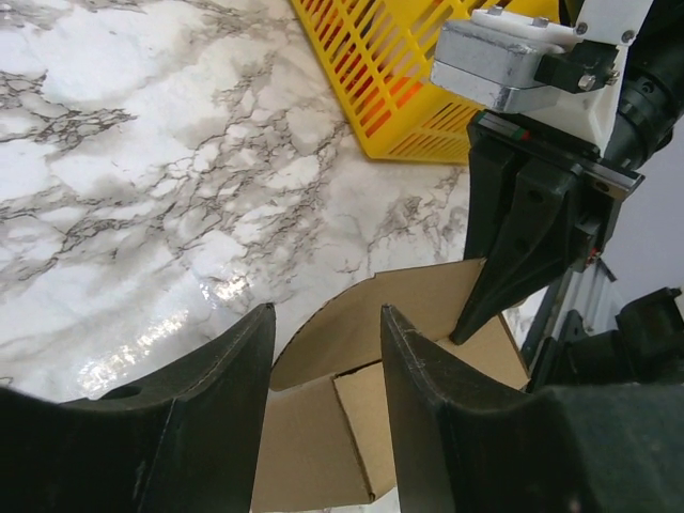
1. distance from camera to pixel (486, 372)? I need it in cm. Just the number.
26.8
2. Depth to pixel (663, 63), please. I need it in cm. Just the number.
20.2
3. Guess how far pixel (653, 96) is from the lens. I need it in cm. Just the number.
20.3
4. In three-dimensional space, how far apart are pixel (248, 20) and pixel (473, 456)? I need it in cm. Just the number.
49.5
5. What's the distance from my viewpoint to pixel (359, 47)? I need it in cm. Just the number.
42.4
6. Along the viewing direction, how far away is pixel (248, 20)? I need it in cm. Just the number.
44.1
